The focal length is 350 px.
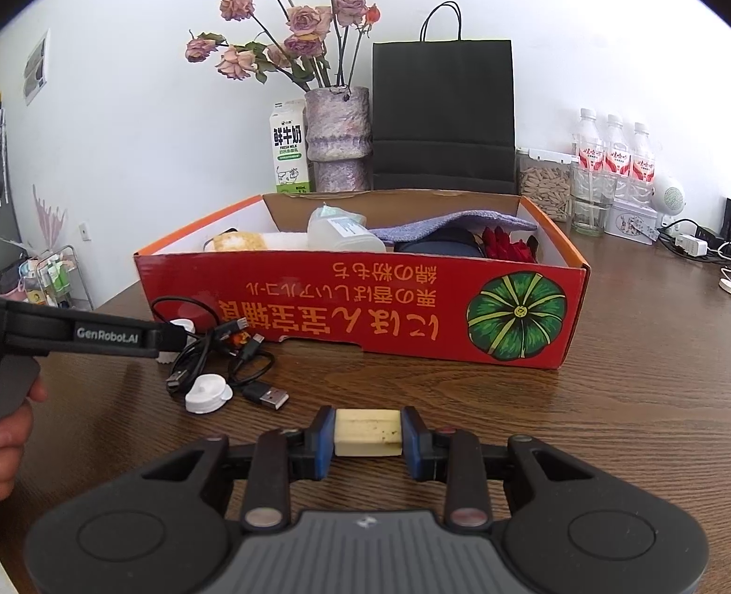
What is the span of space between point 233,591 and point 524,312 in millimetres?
195

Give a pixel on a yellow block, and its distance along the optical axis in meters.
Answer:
(366, 433), 0.124 meters

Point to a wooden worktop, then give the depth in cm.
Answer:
(649, 369), 19.2 cm

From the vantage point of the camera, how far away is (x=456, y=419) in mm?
175

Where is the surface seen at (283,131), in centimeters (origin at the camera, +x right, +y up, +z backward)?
(-17.1, 35.5, -67.1)

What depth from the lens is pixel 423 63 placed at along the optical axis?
0.53 metres

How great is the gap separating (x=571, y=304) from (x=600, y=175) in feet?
1.54

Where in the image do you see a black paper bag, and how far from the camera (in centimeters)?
(443,115), 55.7 centimeters

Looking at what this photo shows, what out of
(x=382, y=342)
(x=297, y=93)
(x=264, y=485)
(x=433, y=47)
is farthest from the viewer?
(x=297, y=93)

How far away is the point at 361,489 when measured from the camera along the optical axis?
14.0 centimetres

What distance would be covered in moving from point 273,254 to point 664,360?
0.993 ft

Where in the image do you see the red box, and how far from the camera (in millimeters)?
(358, 312), 218 millimeters

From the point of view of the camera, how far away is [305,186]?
72.3cm

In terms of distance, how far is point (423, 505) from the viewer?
0.13m

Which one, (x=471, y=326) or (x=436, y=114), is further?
(x=436, y=114)

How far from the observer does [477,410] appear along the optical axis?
0.18 metres

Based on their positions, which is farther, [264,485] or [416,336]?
[416,336]

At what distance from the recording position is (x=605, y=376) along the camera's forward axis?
0.630 feet

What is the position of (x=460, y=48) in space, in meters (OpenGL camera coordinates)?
(0.165, 0.451, -0.493)

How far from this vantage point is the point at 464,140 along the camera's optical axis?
0.56m
